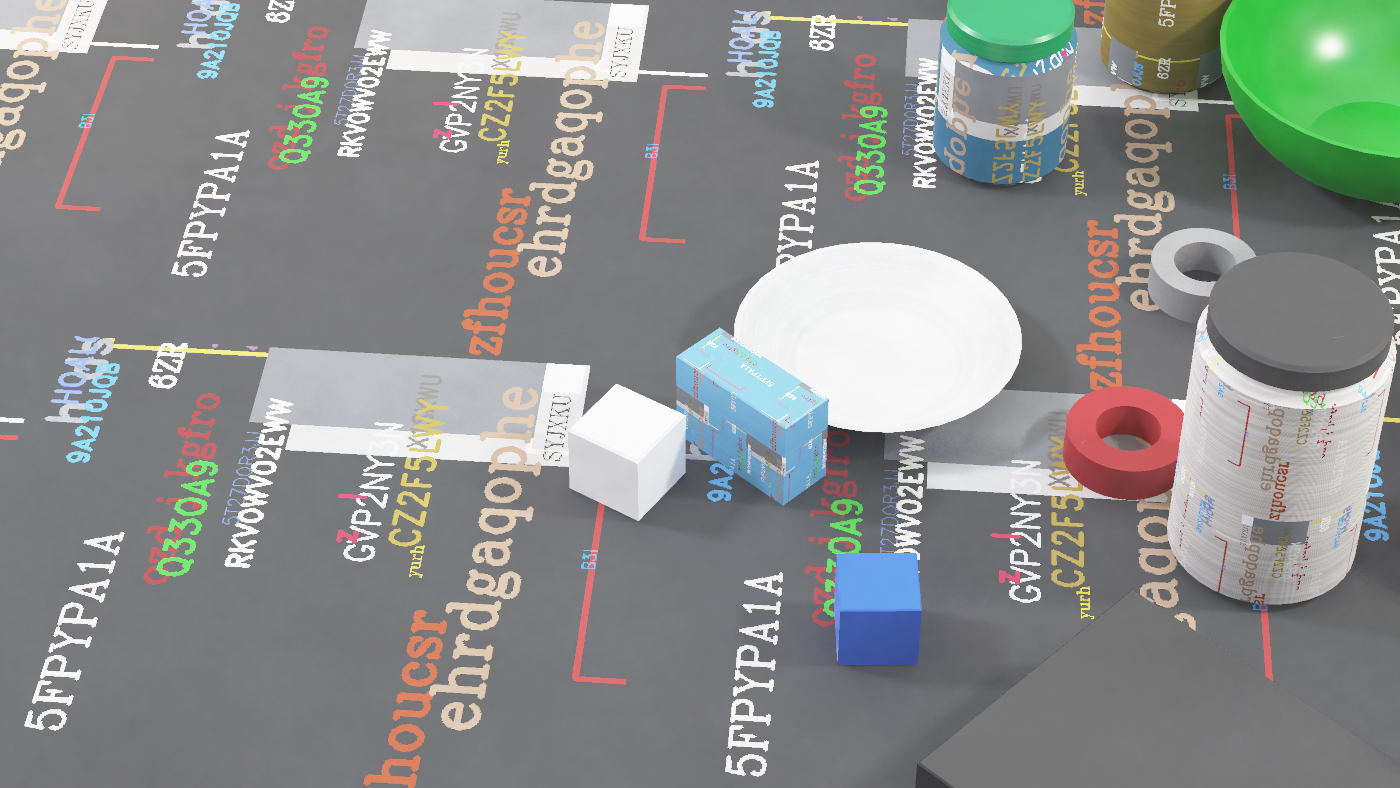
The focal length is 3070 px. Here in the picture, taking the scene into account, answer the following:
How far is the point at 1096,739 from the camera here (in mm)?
1300

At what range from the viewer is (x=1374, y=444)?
1381 mm

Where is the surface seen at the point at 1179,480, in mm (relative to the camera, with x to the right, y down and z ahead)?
(222, 40, 1421)

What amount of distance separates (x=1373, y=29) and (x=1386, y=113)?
2.08 inches

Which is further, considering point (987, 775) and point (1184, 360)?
point (1184, 360)

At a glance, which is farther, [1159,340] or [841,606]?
[1159,340]

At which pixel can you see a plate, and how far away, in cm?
(884, 333), 156.3 cm

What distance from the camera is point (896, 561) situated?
1.40 metres

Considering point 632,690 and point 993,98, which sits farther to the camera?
point 993,98

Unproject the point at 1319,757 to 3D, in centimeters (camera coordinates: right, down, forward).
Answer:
(26.1, 15.3, 129.3)

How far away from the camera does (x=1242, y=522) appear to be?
139.1cm

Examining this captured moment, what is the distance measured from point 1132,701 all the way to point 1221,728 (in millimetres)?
39

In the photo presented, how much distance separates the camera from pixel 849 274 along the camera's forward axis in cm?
158.1

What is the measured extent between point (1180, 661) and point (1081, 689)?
0.05 metres

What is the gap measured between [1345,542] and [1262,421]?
98mm

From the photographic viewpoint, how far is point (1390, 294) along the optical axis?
159.3 centimetres

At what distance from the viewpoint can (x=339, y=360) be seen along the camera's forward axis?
5.094 feet

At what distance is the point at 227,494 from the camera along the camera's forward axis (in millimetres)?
1481
